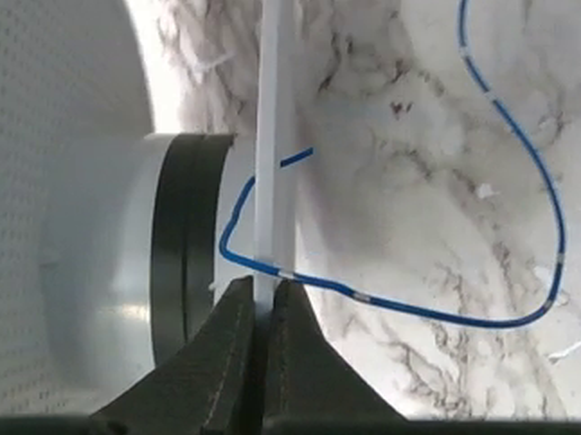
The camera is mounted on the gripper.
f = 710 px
quick check: the spot at column 418, row 45 or the spot at column 4, row 218 closer to cam? Use a full sentence.
Between the spot at column 418, row 45 and the spot at column 4, row 218, the lens is nearest to the spot at column 4, row 218.
What depth would a depth sensor at the camera report for the spot at column 51, row 324? Use a full sentence.
The range from the camera to the spot at column 51, row 324 is 18.2 cm.
What's the distance to the spot at column 549, row 132 from the camera position? Use a full sentence.
Along the camera's viewing axis, the spot at column 549, row 132 is 24.5 cm out.
Camera-to-spot at column 22, row 259 range? Use a full sentence.
The distance between the lens and the spot at column 22, row 259 is 16.9 cm.
Figure out whether the spot at column 524, row 193 or the spot at column 339, row 324 is nearer the camera. Use a full sentence.
Between the spot at column 339, row 324 and the spot at column 524, row 193, the one more in the foreground is the spot at column 524, row 193.
Could you tell me how far apart the spot at column 524, row 193 and the spot at column 4, row 218 really are? Use a full sentence.
A straight line from the spot at column 524, row 193 to the spot at column 4, row 218 would be 18.4 cm long.
